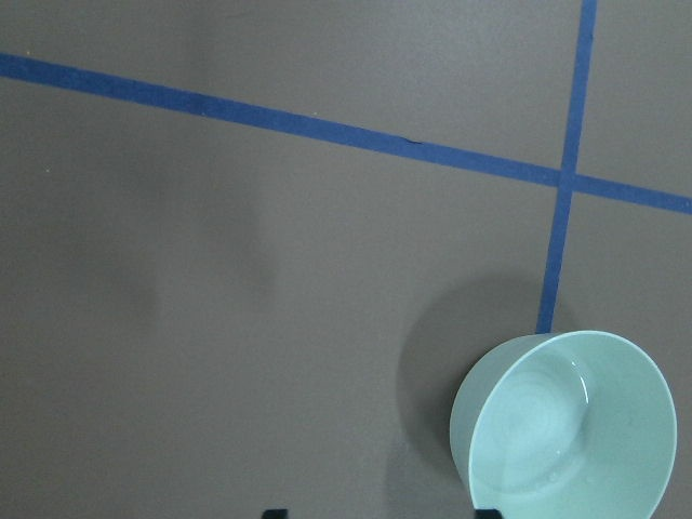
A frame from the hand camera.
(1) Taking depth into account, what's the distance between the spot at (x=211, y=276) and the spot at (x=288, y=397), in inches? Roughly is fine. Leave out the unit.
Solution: 3
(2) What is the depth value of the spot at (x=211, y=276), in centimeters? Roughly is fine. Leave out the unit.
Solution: 25
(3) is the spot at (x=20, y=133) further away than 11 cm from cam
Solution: Yes.
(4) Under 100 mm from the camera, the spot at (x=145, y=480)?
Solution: No.
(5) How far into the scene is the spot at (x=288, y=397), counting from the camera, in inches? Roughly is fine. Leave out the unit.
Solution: 10
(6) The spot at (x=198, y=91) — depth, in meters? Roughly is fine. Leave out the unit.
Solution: 0.25
